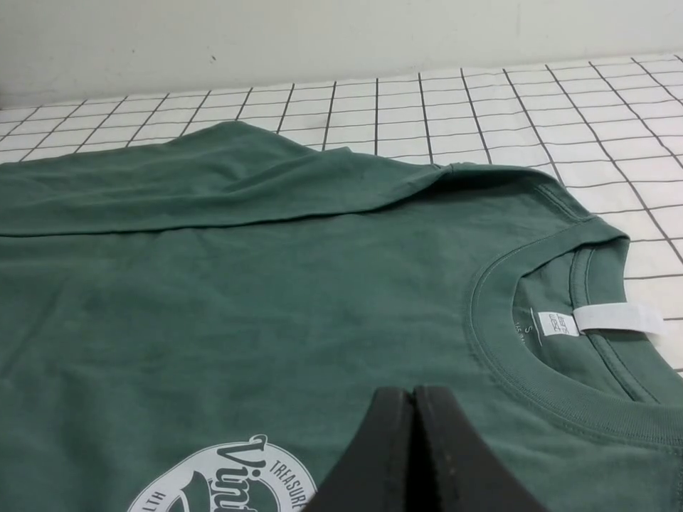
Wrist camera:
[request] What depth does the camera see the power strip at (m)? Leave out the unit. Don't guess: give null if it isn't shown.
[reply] null
[request] In this picture, how far from the camera is the small printed label (m)? Leave out the unit. Don't guess: give null if it isn't shown.
[reply] 0.339
[request] Which object lies further away from the lens, the point at (546, 490) or the point at (70, 150)?
[reply] point at (70, 150)
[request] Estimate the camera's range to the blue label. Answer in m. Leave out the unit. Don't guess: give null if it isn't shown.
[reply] null
[request] Which of these is closer to the viewer: the plain white strip or the point at (196, 207)? Don't guess: give null if it isn't shown.
[reply] plain white strip
